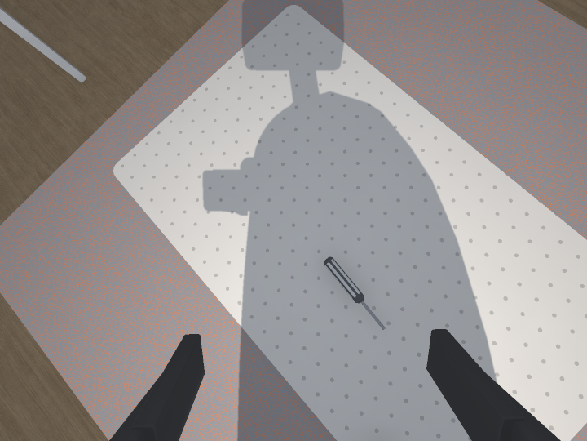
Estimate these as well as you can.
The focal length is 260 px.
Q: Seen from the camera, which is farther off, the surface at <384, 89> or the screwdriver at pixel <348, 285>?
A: The surface at <384, 89>.
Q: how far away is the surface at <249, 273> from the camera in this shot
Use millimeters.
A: 370 millimeters.
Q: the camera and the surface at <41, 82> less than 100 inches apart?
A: Yes.
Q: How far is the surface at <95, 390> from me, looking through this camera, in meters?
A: 0.366 meters.
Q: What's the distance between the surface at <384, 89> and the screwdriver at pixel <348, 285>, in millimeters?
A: 290 millimeters.
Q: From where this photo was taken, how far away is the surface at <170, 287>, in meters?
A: 0.379 meters.
